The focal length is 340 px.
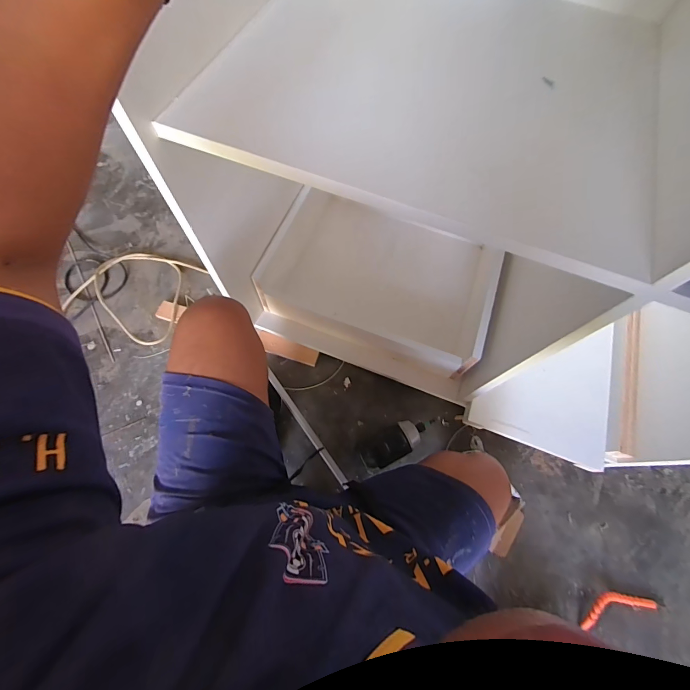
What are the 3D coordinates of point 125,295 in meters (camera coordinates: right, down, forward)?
(-0.642, -0.148, 0.986)

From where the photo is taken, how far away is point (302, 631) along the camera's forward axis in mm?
168

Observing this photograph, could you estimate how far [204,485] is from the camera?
0.466m

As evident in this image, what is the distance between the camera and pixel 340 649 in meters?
0.166

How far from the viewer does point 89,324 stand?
0.966 m

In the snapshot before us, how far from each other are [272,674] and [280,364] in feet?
2.602

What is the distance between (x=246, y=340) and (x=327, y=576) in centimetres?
36.5

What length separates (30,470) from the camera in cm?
14.0

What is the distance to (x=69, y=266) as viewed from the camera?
102.9 centimetres

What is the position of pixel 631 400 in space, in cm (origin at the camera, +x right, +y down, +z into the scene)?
(68.9, 13.2, 80.9)

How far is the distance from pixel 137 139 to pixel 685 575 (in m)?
1.331

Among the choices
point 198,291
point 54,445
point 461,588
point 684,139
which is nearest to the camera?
point 54,445

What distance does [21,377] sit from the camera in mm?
154

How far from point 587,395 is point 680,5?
71.8 cm

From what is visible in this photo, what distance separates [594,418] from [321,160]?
2.752 ft

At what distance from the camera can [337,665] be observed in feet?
0.521

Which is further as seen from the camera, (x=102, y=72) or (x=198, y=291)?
(x=198, y=291)

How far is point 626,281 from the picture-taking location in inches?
12.67

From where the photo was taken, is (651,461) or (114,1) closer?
(114,1)

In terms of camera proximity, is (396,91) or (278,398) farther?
(278,398)

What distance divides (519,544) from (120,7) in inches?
41.36

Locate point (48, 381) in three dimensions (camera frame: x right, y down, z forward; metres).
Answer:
(-0.139, 0.017, 0.160)

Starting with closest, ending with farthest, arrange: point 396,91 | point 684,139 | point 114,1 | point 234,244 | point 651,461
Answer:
point 114,1 < point 684,139 < point 396,91 < point 234,244 < point 651,461
